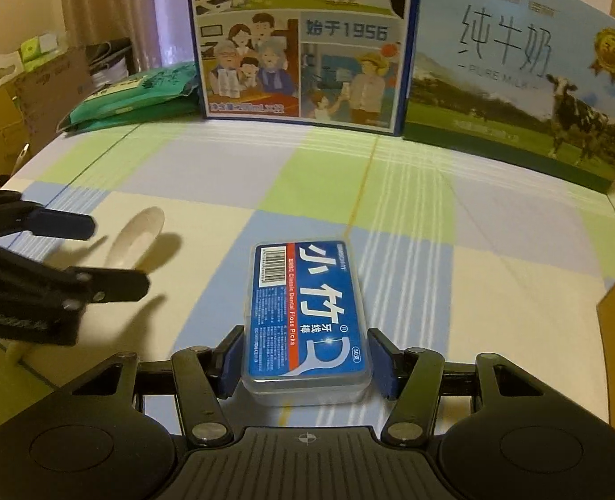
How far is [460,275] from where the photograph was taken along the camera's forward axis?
0.202 metres

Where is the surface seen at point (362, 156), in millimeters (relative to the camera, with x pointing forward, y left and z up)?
(299, -51, 86)

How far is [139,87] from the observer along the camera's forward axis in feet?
1.101

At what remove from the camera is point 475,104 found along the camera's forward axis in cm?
27.3

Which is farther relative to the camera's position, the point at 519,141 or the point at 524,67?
the point at 519,141

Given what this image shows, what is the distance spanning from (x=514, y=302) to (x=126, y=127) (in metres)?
0.448

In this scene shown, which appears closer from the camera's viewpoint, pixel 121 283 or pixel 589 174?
pixel 121 283

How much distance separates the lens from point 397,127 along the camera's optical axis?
0.320 meters

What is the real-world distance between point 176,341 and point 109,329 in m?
0.048

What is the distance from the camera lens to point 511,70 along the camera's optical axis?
235 millimetres

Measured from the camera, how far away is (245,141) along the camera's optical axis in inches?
12.57

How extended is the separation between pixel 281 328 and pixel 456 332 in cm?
10.6

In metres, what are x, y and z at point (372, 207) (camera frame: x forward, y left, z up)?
(0.247, -0.049, 0.032)

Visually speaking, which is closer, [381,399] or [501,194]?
[381,399]

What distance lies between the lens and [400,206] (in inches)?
9.78

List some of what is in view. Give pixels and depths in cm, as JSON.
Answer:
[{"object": "table", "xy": [396, 195], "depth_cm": 25.9}]

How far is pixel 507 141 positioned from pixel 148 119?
0.415 meters

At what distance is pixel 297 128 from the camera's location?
33.8 centimetres
